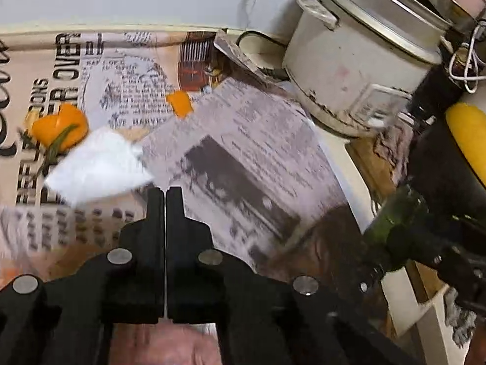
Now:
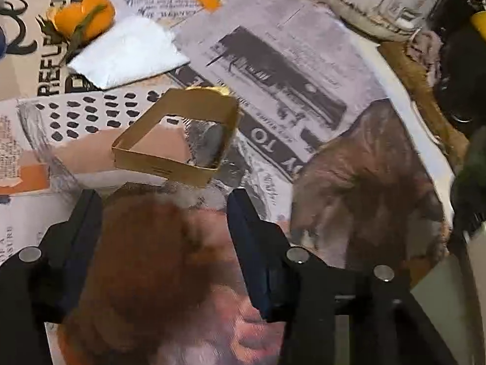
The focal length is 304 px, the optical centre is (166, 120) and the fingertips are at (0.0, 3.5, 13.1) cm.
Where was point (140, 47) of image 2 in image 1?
[108, 167]
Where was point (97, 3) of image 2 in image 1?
[71, 120]
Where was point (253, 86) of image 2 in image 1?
[211, 204]
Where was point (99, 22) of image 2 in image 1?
[74, 136]
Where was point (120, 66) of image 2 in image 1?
[89, 186]
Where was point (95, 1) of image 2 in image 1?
[70, 117]
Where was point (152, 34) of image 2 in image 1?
[121, 153]
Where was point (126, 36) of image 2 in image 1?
[96, 156]
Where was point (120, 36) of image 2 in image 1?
[91, 153]
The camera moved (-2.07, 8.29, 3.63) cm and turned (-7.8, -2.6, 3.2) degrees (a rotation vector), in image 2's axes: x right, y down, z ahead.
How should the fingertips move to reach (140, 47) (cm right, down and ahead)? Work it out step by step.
Match in image 1: (108, 167)
Lens distortion: small
Without the rotation = (108, 167) rotated by (7.8, 2.6, -3.2) degrees = (124, 128)
Parallax in y = 128 − 47 = 81 px
Pixels from centre = 128 − 120 = 8 px
Depth = (focal length × move down − pixels from centre × move ahead) / parallax = (304 × 8.29 − 8 × 3.63) / 81 = (2520.16 − 29.04) / 81 = 2491.12 / 81 = 30.8 cm
Right of the camera ≈ -2.7 cm
Down from the camera ≈ -7.6 cm
Offset = (right, down, depth) − fingertips = (-2.7, -7.6, 30.8) − (0.0, 3.5, 13.1) = (-2.7, -11.1, 17.7) cm
If I closed now, would that point be between the fingertips? no
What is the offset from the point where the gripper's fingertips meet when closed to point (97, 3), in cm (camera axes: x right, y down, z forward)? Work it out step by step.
Match in image 1: (71, 120)
Lens distortion: too large to triangulate
Estimated depth ≈ 30.3 cm
Right of the camera ≈ -7.4 cm
Down from the camera ≈ -12.6 cm
Offset = (right, down, depth) − fingertips = (-7.4, -12.6, 30.3) − (0.0, 3.5, 13.1) = (-7.4, -16.1, 17.2) cm
If I closed now, would that point be between the fingertips? no
